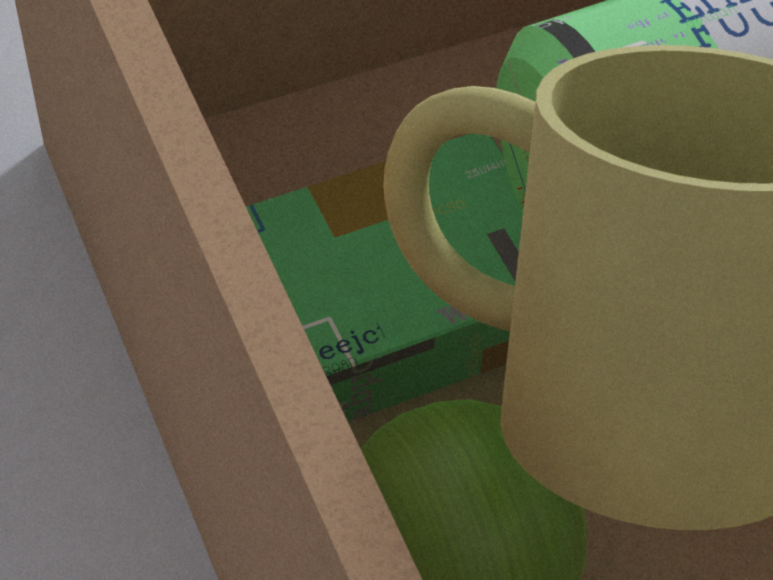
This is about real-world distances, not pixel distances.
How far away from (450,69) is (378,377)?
0.458 ft

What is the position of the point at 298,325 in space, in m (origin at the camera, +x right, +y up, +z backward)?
(-0.016, -0.007, -0.332)

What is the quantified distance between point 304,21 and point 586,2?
0.354ft

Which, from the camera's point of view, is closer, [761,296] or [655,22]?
[761,296]

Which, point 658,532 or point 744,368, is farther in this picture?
point 658,532

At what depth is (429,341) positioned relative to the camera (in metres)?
0.499

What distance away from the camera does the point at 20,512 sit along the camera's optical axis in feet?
1.637

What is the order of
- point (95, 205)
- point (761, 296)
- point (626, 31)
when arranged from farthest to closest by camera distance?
point (95, 205)
point (626, 31)
point (761, 296)

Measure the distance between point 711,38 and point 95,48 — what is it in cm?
14.0

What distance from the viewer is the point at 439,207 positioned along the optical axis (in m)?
0.525

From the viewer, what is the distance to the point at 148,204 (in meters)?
0.391

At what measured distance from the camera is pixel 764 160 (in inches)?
15.01

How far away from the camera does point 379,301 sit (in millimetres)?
504

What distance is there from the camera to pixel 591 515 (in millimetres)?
499

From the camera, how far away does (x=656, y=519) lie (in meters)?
0.356

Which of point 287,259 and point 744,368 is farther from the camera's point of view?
point 287,259

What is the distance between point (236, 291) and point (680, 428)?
9.0 centimetres

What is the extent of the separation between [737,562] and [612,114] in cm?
16.7

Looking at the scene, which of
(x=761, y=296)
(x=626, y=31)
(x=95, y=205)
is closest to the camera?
(x=761, y=296)

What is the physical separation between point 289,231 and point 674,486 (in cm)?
19.5

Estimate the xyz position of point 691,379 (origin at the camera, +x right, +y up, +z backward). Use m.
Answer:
(0.058, -0.017, -0.339)

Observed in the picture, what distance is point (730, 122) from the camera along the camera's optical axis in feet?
1.252

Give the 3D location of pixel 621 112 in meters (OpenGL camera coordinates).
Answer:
(0.050, 0.038, -0.380)
